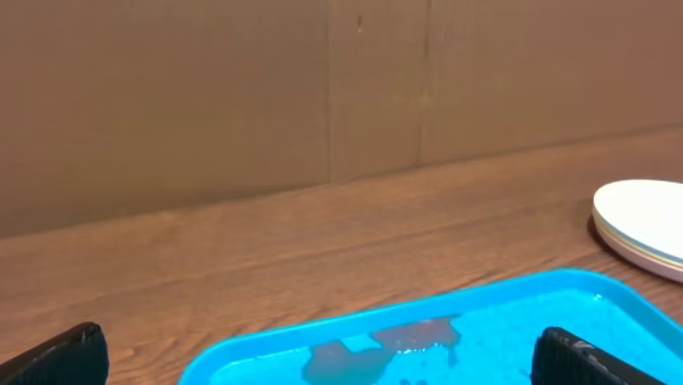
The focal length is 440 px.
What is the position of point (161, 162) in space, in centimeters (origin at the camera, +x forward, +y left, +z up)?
(58.3, 24.5, 4.0)

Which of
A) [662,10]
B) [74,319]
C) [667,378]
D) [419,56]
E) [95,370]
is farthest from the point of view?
[662,10]

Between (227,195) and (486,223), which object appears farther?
(227,195)

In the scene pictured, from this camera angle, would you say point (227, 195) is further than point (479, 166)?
No

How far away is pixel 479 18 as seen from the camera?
0.603 m

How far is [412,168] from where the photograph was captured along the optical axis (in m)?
0.692

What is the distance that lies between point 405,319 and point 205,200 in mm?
353

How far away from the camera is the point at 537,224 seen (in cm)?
54.5

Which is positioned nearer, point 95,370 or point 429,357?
point 95,370

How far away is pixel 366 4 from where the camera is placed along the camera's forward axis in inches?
21.70

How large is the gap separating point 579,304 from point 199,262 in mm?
397

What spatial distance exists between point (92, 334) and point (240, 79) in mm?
505

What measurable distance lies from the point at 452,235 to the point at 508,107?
0.889 ft

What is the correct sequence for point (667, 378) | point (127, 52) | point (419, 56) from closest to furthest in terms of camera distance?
point (667, 378) < point (127, 52) < point (419, 56)

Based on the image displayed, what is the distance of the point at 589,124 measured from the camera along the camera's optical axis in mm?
749

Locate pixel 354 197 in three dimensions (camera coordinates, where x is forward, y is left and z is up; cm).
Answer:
(62.3, -1.7, -0.8)

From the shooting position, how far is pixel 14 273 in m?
0.493

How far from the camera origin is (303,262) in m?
0.494

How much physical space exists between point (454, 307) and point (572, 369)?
0.346 metres

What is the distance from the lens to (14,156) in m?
0.532

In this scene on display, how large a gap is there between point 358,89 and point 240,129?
169mm

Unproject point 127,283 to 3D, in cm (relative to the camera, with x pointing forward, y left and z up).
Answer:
(47.2, 23.7, -10.0)

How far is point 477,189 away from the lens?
2.066 ft
